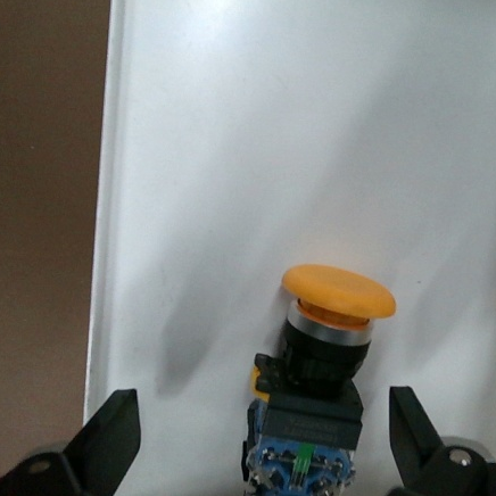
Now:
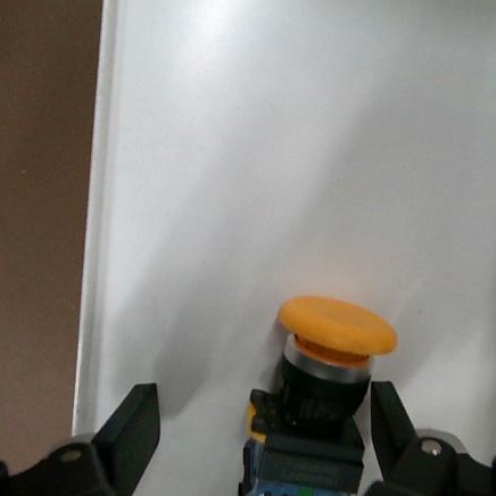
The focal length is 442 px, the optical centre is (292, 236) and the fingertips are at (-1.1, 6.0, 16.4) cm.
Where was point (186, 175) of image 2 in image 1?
[194, 146]
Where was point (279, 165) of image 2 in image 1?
[286, 138]
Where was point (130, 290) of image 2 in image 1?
[140, 257]
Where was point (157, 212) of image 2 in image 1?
[166, 182]
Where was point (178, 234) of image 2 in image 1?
[186, 204]
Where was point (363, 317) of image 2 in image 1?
[364, 285]
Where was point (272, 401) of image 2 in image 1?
[275, 364]
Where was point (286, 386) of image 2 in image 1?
[289, 348]
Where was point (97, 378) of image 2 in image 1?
[108, 341]
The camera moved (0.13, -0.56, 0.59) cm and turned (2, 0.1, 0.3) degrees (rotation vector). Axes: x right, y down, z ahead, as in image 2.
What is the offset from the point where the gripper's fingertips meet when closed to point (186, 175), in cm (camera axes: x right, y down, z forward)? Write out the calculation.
Match in image 1: (194, 146)
Lens distortion: small
With the camera's turn undone = (194, 146) rotated by (-2, -0.1, -0.3) degrees = (193, 162)
Disparity in y = 162 − 175 = -13 px
Pixels from centre = 162 − 236 = -74 px
Depth = (focal length × move down − pixels from centre × move ahead) / disparity = (442 × (-0.56) − (-74) × 0.59) / (-13) = (-247.52 − (-43.66)) / (-13) = -203.86 / (-13) = 15.7 cm
Right of the camera = (x − centre x) × depth / focal length = (186 − 292) × 15.7 / 442 = -3.8 cm
Down from the camera = (y − centre y) × depth / focal length = (175 − 236) × 15.7 / 442 = -2.2 cm
From the fingertips = (right, down, depth) − fingertips = (-3.8, -2.2, 15.7) − (-1.1, 6.0, 16.4) = (-2.7, -8.2, -0.7) cm
Between the fingers? no
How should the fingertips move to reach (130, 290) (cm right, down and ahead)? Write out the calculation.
Match in image 1: (140, 257)
Lens distortion: small
With the camera's turn undone = (140, 257) rotated by (-2, -0.1, -0.3) degrees = (139, 273)
Disparity in y = 273 − 290 = -17 px
Pixels from centre = 273 − 236 = 37 px
Depth = (focal length × move down − pixels from centre × move ahead) / disparity = (442 × (-0.56) − 37 × 0.59) / (-17) = (-247.52 − 21.83) / (-17) = -269.35 / (-17) = 15.8 cm
Right of the camera = (x − centre x) × depth / focal length = (130 − 292) × 15.8 / 442 = -5.8 cm
Down from the camera = (y − centre y) × depth / focal length = (290 − 236) × 15.8 / 442 = 1.9 cm
From the fingertips = (right, down, depth) − fingertips = (-5.8, 1.9, 15.8) − (-1.1, 6.0, 16.4) = (-4.7, -4.1, -0.6) cm
Between the fingers? no
